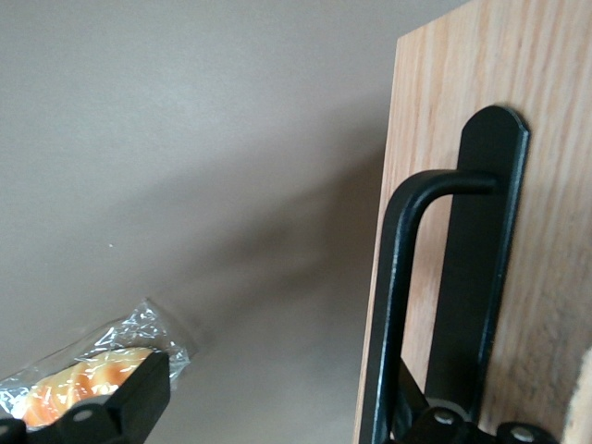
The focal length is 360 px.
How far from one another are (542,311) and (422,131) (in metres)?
0.08

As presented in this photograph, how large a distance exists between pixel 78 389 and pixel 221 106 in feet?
0.96

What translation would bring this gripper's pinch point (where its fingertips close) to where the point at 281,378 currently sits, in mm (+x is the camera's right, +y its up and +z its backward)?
(-7, -120, -243)

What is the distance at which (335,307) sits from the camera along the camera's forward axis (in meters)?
0.40

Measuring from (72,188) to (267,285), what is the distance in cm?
20.3

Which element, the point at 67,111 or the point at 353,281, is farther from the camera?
the point at 353,281

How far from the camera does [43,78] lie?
0.962 ft

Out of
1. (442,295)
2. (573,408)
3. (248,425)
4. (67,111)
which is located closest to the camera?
(573,408)

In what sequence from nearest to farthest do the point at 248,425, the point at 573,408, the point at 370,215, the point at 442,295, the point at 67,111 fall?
the point at 573,408
the point at 442,295
the point at 67,111
the point at 370,215
the point at 248,425

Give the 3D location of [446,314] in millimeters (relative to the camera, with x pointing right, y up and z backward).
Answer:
(55, -32, -132)

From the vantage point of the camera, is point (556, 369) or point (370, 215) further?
point (370, 215)

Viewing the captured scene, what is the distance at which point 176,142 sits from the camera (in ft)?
1.07

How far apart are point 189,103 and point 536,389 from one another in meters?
0.32

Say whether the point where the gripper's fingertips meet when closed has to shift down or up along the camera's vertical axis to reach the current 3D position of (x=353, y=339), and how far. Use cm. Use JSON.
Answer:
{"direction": "down", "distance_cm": 7.7}

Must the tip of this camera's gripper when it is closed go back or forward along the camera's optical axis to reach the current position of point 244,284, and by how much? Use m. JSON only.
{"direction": "forward", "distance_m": 0.206}

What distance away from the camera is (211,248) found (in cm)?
35.4

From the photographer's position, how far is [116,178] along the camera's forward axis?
323 millimetres

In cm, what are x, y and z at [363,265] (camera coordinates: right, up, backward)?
(7.0, -4.2, -39.1)

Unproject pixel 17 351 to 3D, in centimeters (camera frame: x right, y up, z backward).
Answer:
(-27.0, -11.9, -34.3)

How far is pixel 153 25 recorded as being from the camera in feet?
0.98

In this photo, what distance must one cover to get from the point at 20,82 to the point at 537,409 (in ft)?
1.28

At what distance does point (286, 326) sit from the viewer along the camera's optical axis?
391mm

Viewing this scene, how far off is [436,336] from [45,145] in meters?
0.34

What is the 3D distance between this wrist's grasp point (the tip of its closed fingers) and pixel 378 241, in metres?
0.08

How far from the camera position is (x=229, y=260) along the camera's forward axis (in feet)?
1.18

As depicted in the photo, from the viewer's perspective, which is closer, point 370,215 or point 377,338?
point 377,338

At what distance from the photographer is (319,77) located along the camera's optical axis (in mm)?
334
